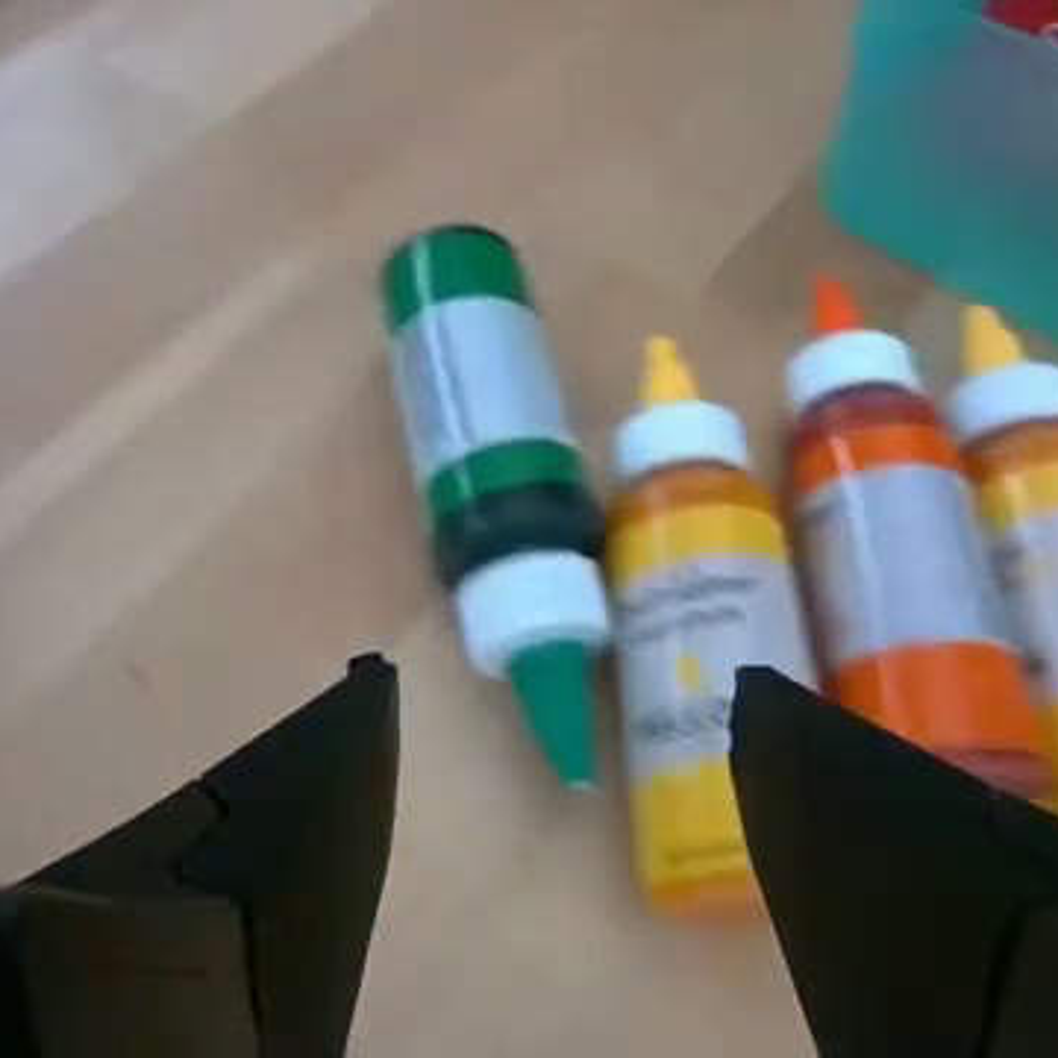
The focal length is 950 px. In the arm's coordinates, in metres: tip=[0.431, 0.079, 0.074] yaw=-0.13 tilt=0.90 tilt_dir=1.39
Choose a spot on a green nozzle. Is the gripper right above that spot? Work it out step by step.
Green nozzle: at (553, 680)
Spot straight below the gripper: (502, 867)
Offset right in the picture ≈ 0.008 m
Offset up in the picture ≈ 0.027 m
Picture right, in the arm's axes = (cos(yaw), sin(yaw)) = (cos(-0.13), sin(-0.13)) = (0.992, -0.130)
Picture up, in the arm's axes = (-sin(yaw), cos(yaw)) = (0.130, 0.992)
Move = offset right × picture right + offset up × picture up = 0.008 × (0.992, -0.130) + 0.027 × (0.130, 0.992) = (0.011, 0.026) m
New position = tip + move = (0.431, 0.079) + (0.011, 0.026) = (0.442, 0.105) m
Length of the move = √(0.011² + 0.026²) = 0.028 m
Lined up (within 0.02 m)? 0.028 ≥ 0.02, so no
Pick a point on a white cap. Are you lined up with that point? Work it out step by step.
White cap: at (853, 357)
Spot straight below the gripper: (502, 867)
Offset right in the picture ≈ 0.072 m
Offset up in the picture ≈ 0.096 m
Picture right, in the arm's axes = (cos(yaw), sin(yaw)) = (cos(-0.13), sin(-0.13)) = (0.992, -0.130)
Picture up, in the arm's axes = (-sin(yaw), cos(yaw)) = (0.130, 0.992)
Move = offset right × picture right + offset up × picture up = 0.072 × (0.992, -0.130) + 0.096 × (0.130, 0.992) = (0.084, 0.086) m
New position = tip + move = (0.431, 0.079) + (0.084, 0.086) = (0.515, 0.165) m
Length of the move = √(0.084² + 0.086²) = 0.120 m
Lined up (within 0.02 m)? 0.120 ≥ 0.02, so no
